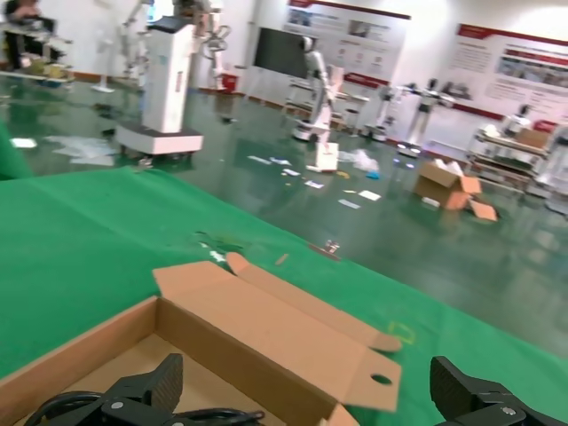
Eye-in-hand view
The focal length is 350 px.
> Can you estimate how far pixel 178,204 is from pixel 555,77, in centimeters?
approx 639.5 cm
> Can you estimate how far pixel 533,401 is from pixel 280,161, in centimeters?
approx 382.5 cm
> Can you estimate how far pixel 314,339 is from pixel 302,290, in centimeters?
approx 13.3 cm
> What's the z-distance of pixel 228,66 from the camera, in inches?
252.5 in.
